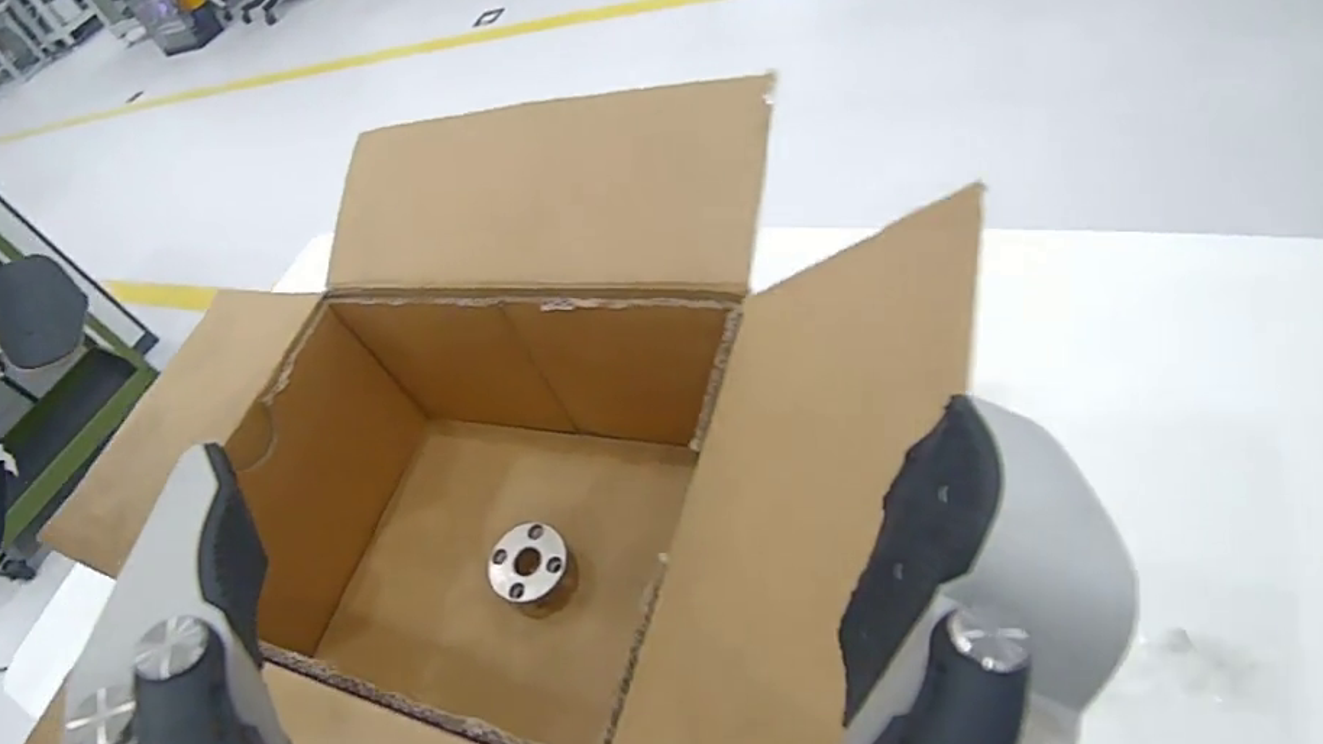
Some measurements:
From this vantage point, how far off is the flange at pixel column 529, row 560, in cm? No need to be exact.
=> About 47 cm from the camera.
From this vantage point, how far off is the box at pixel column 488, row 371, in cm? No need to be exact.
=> About 50 cm from the camera.
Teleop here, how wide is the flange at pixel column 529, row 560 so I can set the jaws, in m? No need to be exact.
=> 0.06 m
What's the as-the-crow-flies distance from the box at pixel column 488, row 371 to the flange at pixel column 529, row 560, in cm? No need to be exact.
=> Roughly 14 cm in a straight line.
